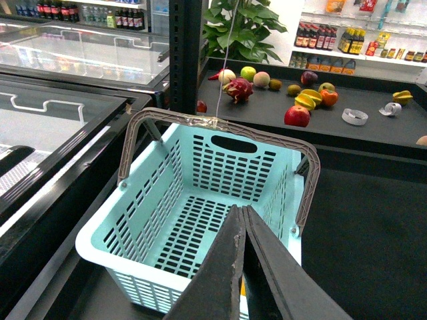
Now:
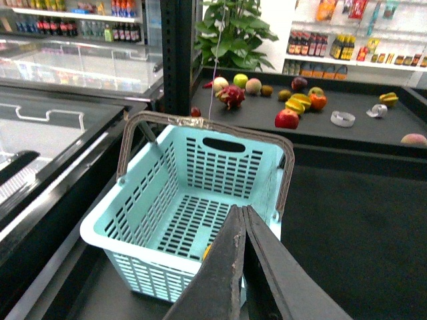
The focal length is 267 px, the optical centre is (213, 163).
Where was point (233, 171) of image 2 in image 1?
[243, 172]
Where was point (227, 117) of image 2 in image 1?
[235, 111]
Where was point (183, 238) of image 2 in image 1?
[188, 244]
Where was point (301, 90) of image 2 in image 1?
[310, 85]
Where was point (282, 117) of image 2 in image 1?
[292, 113]
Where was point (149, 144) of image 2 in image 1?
[154, 143]
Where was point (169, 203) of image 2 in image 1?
[174, 205]
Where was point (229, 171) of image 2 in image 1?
[239, 172]
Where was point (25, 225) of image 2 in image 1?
[15, 231]
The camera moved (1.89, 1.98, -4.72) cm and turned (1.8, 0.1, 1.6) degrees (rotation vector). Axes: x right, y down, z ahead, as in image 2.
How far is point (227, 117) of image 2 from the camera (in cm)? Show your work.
Match in image 1: (235, 111)
Lens distortion: small
With the camera's turn undone = (235, 111) rotated by (-1.8, -0.1, -1.6) degrees = (233, 119)
Shift in x = 233 - 227 = 6 px, too small to triangulate
Depth ≈ 118.2 cm
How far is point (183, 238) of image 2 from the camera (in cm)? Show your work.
Match in image 1: (188, 244)
Lens distortion: small
With the camera's turn undone = (188, 244) rotated by (-1.8, -0.1, -1.6) degrees = (190, 254)
Shift in y = 254 - 238 = 16 px
Pixels from centre = 254 - 163 = 91 px
Depth = (focal length × move down - pixels from centre × move ahead) / shift = (267 × 1.98 - 91 × (-4.72)) / 16 = (528.66 - (-429.52)) / 16 = 958.18 / 16 = 59.9 cm
